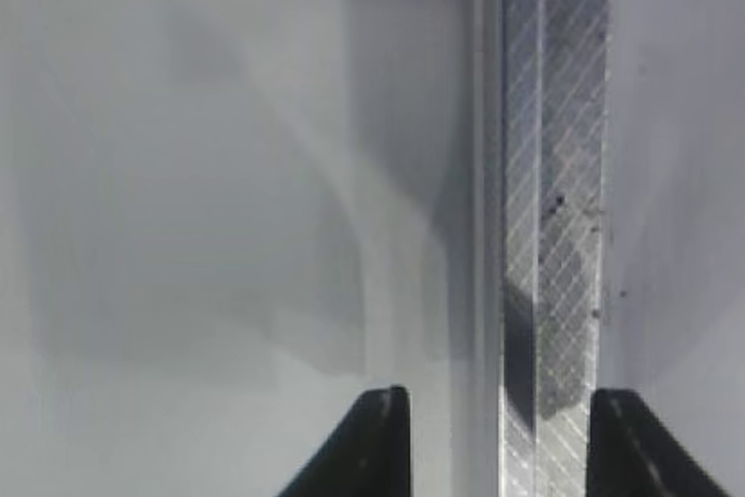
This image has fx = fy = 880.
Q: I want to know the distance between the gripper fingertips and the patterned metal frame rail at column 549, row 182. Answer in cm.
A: Around 3.9 cm, I'd say.
